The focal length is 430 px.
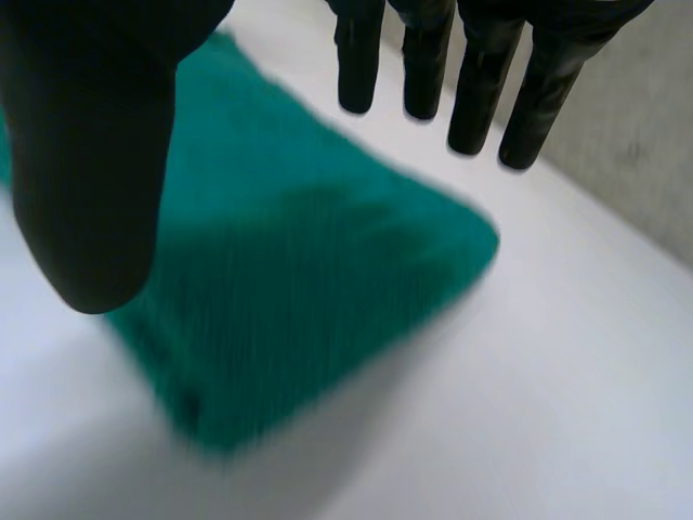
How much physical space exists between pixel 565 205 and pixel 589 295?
14.9 centimetres

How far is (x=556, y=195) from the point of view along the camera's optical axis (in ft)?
1.817

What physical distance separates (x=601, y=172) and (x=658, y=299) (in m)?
0.190

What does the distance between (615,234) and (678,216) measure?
3.14 inches

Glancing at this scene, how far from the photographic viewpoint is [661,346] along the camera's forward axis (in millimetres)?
432

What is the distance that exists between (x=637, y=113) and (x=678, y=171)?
3.50 inches

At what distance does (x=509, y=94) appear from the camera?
2.062 feet

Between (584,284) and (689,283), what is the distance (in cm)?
18.1

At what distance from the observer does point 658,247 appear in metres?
0.553

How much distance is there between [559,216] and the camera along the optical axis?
0.524 m

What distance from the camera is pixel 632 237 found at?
54.9 cm

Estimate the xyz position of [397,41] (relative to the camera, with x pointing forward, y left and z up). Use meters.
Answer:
(0.714, -0.093, 0.361)

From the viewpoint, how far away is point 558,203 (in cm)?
54.3

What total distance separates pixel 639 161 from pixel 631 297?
19.7cm

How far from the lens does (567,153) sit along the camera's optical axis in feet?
1.960

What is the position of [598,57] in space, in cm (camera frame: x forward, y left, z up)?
(54.9, -33.2, 25.8)

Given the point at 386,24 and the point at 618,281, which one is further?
the point at 386,24

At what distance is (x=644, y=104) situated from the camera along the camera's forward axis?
1.741 feet

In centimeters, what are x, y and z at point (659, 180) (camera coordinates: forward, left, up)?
(53.8, -40.4, 9.7)
